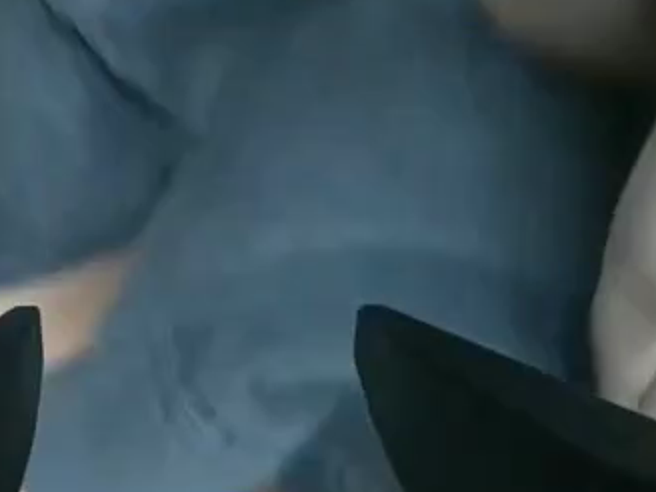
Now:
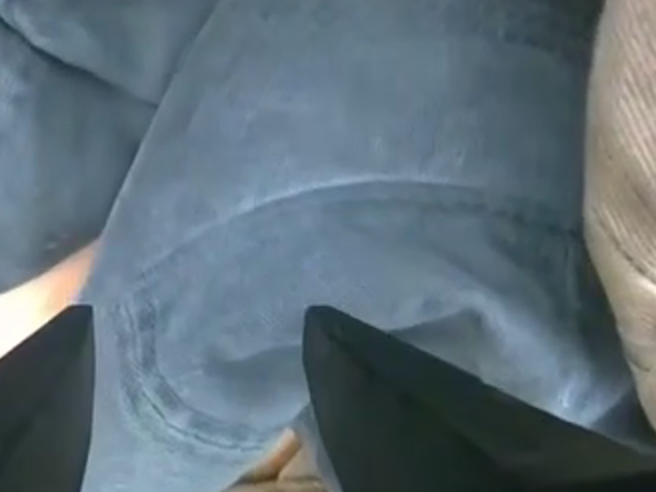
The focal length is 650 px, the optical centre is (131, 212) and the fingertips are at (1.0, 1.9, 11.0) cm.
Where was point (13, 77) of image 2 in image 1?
[76, 87]
